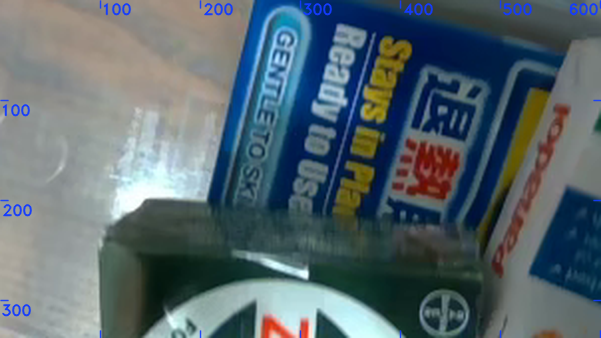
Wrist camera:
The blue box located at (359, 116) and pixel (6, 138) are one hundred millimetres apart.
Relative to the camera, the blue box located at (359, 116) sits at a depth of one hundred seventeen millimetres.
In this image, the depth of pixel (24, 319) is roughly one hundred seventy-six millimetres.
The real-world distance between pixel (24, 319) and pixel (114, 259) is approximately ninety-one millimetres.
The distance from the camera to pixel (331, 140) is one hundred nineteen millimetres.
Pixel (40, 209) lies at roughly one hundred sixty-nine millimetres from the camera.
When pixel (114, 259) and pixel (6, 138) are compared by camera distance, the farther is pixel (6, 138).
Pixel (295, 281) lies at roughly ninety-nine millimetres from the camera.
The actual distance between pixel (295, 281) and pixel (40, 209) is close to ninety-eight millimetres.
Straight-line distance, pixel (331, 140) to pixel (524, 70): thirty-six millimetres.
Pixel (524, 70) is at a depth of one hundred eleven millimetres.
